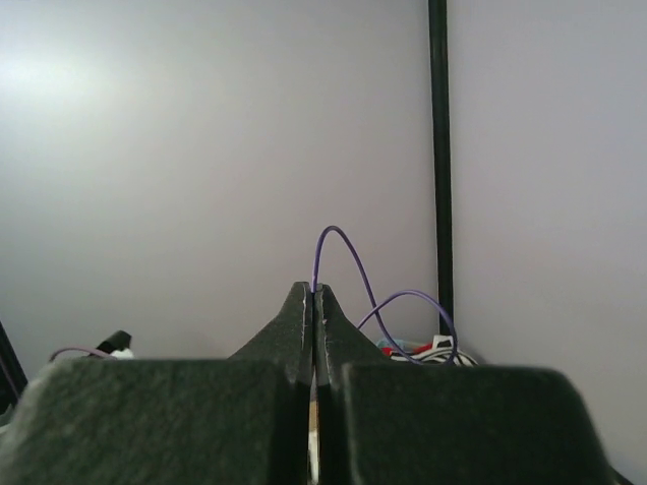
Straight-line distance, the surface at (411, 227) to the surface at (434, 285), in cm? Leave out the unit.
19.9

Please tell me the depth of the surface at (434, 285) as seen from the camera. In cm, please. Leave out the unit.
115.5

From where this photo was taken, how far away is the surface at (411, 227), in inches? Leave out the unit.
42.7

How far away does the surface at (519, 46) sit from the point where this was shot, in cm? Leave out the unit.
74.1

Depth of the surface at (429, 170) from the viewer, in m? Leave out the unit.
1.056

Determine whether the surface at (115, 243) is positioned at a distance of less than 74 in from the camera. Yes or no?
Yes.

